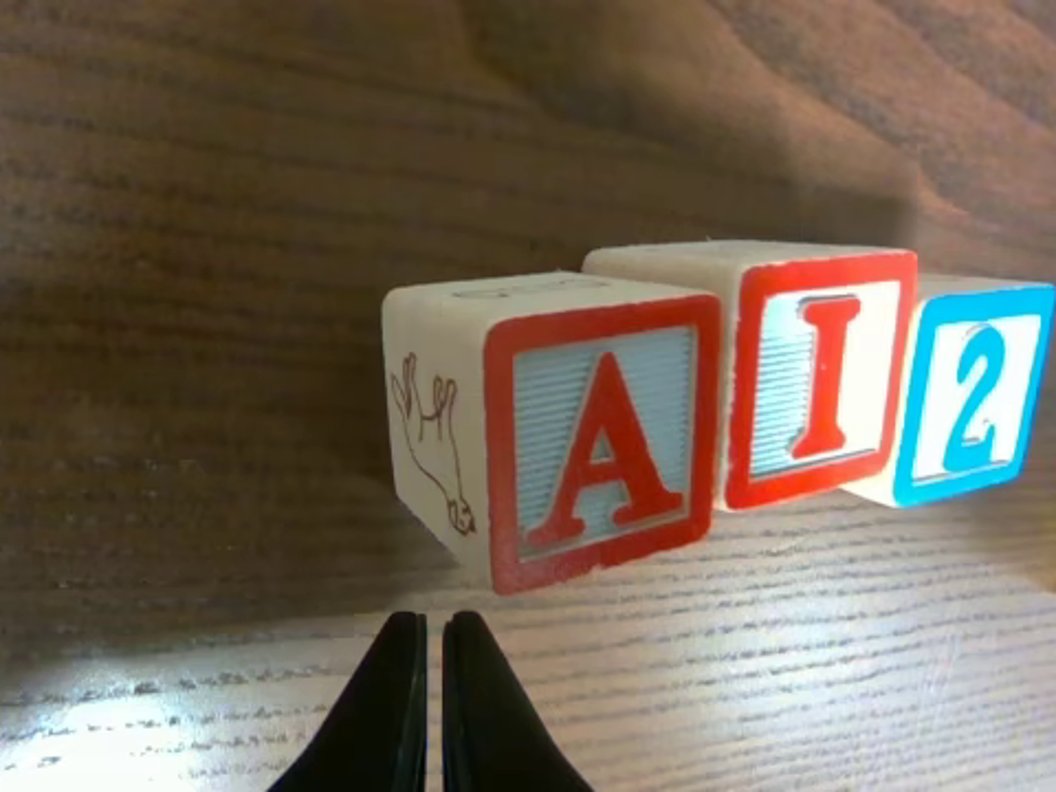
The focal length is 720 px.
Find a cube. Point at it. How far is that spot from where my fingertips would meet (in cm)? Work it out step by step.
Where the fingertips would meet: pixel (422, 649), depth ≈ 9.5 cm
Cube: pixel (980, 326), depth ≈ 9.5 cm
Ahead = object depth − fingertip depth = 9.5 − 9.5 = 0.0 cm
Right of the fingertips ≈ 7.5 cm
Down from the fingertips ≈ -4.3 cm
Distance = √(ahead² + right² + down²) = √(0.0² + 7.5² + (-4.3)²) = 8.6 cm
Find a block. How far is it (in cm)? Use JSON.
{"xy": [548, 366], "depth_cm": 7.0}
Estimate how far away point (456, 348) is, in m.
0.07
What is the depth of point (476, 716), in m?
0.07
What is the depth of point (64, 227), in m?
0.08
